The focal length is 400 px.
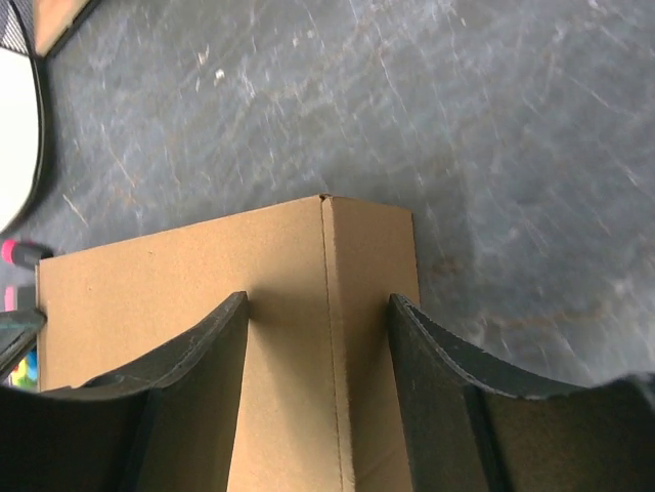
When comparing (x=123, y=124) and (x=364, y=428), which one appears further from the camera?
(x=123, y=124)

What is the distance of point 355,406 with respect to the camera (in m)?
0.12

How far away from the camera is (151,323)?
0.19 metres

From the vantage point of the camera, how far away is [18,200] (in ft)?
1.41

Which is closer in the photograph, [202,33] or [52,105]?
[202,33]

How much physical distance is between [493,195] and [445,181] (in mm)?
20

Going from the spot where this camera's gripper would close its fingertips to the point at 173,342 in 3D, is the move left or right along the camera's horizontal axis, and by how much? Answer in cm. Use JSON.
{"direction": "left", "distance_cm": 3.5}

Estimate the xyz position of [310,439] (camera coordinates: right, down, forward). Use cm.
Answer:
(-0.5, 6.2, 12.9)

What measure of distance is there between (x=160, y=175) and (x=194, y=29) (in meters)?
0.10

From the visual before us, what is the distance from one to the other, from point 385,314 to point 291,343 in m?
0.04

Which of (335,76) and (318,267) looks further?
(335,76)

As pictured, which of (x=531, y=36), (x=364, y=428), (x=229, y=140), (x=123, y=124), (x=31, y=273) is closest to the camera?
(x=364, y=428)

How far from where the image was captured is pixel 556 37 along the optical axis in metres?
0.14

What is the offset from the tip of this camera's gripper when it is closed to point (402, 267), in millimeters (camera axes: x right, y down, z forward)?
(33, -13, 12)

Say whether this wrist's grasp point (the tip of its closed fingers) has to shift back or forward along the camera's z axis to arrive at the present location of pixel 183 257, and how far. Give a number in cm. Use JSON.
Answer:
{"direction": "forward", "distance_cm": 2.5}

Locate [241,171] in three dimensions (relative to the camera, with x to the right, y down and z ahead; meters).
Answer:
(-0.051, -0.046, 0.241)

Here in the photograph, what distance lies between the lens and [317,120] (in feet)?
0.68

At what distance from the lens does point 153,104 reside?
30.2cm

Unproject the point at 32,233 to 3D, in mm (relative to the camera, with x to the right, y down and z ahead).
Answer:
(-336, -16, 453)

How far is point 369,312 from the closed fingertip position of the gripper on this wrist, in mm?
21

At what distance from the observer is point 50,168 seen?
0.42 m

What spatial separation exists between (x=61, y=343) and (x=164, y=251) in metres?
0.13

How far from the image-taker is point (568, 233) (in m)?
0.14

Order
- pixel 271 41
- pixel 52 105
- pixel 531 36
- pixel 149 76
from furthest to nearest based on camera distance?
pixel 52 105 → pixel 149 76 → pixel 271 41 → pixel 531 36

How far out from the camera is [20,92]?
43.0 centimetres

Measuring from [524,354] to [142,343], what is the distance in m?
0.17

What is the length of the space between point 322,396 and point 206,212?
0.17 meters
